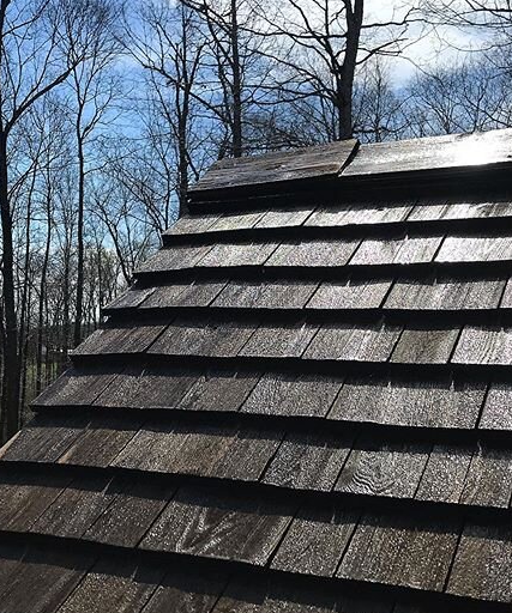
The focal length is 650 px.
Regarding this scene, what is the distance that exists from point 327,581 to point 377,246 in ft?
4.10

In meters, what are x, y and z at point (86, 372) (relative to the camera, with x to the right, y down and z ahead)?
(-0.59, 0.23, 2.29)

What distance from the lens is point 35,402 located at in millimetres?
2130

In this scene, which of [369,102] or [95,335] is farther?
[369,102]

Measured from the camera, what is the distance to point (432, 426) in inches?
62.3

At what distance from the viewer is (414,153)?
273cm

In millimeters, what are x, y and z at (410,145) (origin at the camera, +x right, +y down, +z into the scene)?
(689, -719, 2847)

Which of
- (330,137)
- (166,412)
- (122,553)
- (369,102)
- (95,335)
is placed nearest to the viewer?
(122,553)

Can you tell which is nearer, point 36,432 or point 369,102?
point 36,432

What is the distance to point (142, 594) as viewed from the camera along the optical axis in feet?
4.93

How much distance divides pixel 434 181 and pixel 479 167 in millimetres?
173

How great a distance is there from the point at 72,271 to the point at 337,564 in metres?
28.5

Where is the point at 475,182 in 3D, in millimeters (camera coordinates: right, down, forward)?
(835, -473, 2430)

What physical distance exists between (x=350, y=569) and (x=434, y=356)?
0.64 meters

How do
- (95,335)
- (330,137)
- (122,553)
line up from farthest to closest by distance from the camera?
(330,137)
(95,335)
(122,553)

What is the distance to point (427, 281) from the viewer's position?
2.05 metres

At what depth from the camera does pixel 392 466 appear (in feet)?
5.04

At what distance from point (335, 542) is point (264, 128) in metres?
12.4

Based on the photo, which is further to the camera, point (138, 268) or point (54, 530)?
point (138, 268)

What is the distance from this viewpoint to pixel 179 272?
2.58 metres

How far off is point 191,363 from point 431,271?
0.83 metres

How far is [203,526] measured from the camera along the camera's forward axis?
5.19 ft

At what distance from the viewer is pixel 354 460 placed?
159cm
